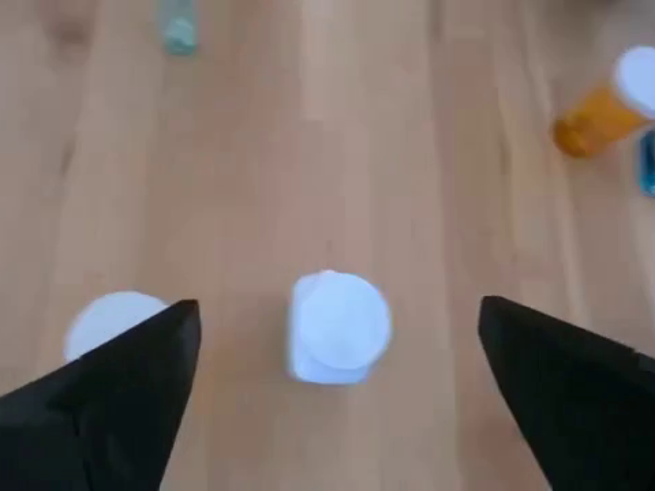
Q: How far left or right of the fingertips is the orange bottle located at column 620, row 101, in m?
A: For the orange bottle located at column 620, row 101: 0.178 m to the right.
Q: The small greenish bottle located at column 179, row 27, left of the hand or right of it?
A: Left, that's it.
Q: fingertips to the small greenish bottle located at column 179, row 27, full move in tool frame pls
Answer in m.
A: In the gripper's own frame, the offset from the fingertips to the small greenish bottle located at column 179, row 27 is 0.092 m to the left, 0.087 m up and 0.224 m forward.
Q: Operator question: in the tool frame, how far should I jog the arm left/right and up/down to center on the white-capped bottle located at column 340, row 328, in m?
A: Aligning the claw with the white-capped bottle located at column 340, row 328 in the gripper frame takes 0.005 m to the right and 0.038 m down.
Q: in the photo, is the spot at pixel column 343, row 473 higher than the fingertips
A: No.
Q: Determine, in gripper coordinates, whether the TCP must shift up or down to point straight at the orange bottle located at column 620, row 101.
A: To aim directly at the orange bottle located at column 620, row 101, the end effector must shift, in its own frame, up.
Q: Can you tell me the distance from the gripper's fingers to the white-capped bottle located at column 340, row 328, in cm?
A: Roughly 7.0 cm.
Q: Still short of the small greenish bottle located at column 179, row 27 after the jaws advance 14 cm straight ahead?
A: yes
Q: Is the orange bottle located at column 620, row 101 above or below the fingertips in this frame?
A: In the frame, the orange bottle located at column 620, row 101 is above the fingertips.
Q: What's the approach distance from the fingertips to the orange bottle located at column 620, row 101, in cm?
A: Estimated 17.7 cm.
